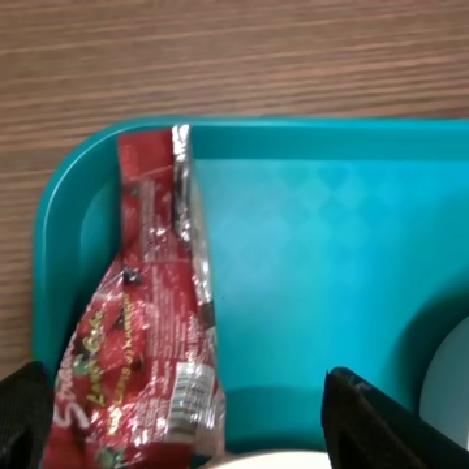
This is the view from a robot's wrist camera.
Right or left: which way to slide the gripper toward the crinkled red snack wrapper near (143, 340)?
left

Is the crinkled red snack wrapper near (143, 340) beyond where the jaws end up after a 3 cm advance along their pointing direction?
Yes.

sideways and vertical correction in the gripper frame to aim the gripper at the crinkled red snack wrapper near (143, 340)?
1.7 cm left; 3.7 cm down.

